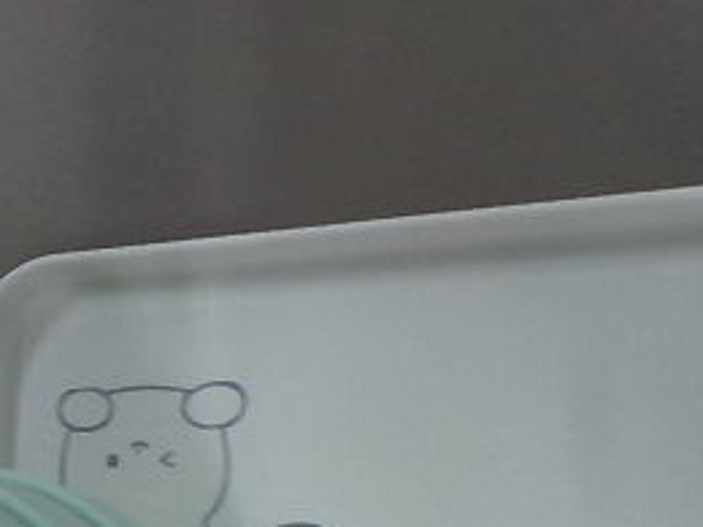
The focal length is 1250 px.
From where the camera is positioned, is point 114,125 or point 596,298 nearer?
point 596,298

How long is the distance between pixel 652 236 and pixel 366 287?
0.070 metres

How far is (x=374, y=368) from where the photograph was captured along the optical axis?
305mm

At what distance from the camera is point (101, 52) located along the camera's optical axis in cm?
36.1

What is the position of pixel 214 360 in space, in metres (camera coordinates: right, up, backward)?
(-0.036, -0.025, -0.324)

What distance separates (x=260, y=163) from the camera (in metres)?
0.331

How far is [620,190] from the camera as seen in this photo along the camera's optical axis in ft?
0.950

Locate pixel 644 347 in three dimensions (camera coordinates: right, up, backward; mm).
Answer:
(64, -18, -279)

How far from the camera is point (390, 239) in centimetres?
30.5

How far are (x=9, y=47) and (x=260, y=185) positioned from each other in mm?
104

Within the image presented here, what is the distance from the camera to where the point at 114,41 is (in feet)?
1.177

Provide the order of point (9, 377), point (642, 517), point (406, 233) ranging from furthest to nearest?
point (9, 377)
point (406, 233)
point (642, 517)

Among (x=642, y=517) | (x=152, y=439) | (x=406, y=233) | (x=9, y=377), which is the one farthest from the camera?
(x=9, y=377)

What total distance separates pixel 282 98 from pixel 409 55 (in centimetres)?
3.7

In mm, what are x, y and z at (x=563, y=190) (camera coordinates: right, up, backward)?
(49, 17, -295)

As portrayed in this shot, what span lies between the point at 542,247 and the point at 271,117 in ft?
0.276

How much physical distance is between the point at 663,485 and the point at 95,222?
16.9 centimetres

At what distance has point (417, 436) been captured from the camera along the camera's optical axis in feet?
0.976

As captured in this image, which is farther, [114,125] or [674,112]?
[114,125]

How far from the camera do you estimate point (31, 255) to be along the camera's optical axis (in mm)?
358

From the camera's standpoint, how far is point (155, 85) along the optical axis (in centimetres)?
35.0

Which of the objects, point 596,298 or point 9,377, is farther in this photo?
point 9,377

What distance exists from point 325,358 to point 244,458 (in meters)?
0.033
